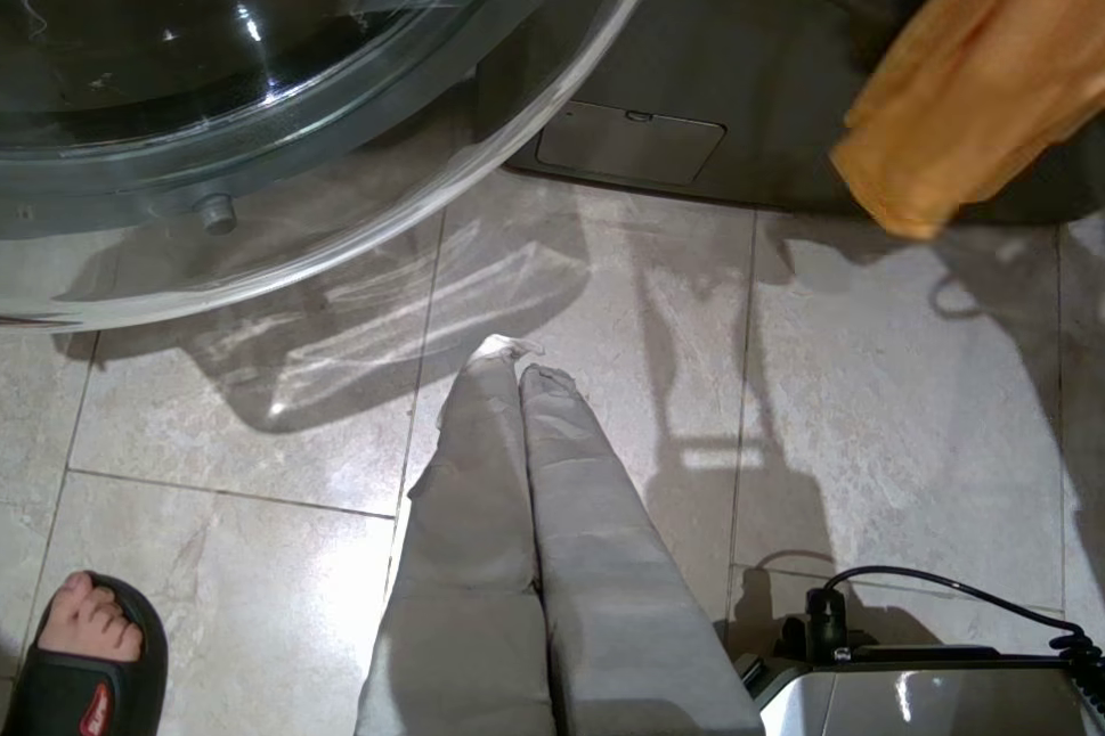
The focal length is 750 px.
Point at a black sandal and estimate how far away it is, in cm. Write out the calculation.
Position in the image: (86, 708)
Opposite edges: (25, 659), (162, 702)
Span in pixels = √((162 − 25)² + (702 − 659)²) = 144 px
Physical span ≈ 12.7 cm
Distance = focal length × physical span / span in pixels = 750 × 12.7 / 144 = 66.1 cm
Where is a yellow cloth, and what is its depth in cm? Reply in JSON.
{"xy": [1002, 70], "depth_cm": 46.5}
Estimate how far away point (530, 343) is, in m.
0.777
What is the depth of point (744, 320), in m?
0.785
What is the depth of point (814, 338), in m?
0.782
